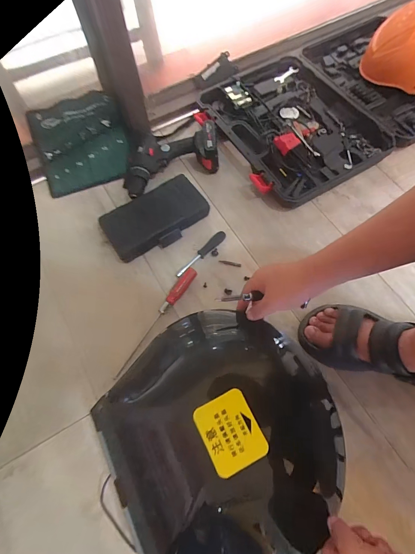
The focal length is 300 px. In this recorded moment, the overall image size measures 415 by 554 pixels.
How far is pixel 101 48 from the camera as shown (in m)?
0.604

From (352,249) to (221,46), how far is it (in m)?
0.980

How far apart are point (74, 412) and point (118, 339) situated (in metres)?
0.145

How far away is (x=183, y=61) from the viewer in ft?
3.248

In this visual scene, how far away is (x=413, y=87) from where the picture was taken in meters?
0.787

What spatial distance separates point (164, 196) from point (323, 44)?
710mm

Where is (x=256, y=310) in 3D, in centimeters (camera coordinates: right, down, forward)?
(6.9, 4.7, 41.6)

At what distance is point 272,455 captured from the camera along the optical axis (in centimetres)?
44.1

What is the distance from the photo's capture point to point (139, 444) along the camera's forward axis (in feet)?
1.306

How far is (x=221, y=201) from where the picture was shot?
0.692m

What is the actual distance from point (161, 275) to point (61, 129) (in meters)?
0.431

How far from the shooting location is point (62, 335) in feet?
1.950

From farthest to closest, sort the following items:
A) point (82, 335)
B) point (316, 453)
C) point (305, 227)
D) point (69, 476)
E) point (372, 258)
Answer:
point (305, 227)
point (82, 335)
point (69, 476)
point (316, 453)
point (372, 258)

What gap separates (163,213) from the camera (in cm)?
63.1

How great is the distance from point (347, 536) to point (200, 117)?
32.18 inches

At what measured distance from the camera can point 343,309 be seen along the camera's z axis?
544 mm

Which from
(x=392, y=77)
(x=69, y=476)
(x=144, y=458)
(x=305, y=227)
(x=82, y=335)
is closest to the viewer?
(x=144, y=458)

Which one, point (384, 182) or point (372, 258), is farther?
point (384, 182)

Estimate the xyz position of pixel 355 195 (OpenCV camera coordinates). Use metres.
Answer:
(0.353, -0.193, 0.707)

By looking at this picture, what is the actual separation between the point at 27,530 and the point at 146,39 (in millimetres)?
1104

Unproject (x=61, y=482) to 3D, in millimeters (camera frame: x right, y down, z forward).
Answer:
(-241, 338, 489)

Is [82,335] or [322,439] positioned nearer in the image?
[322,439]
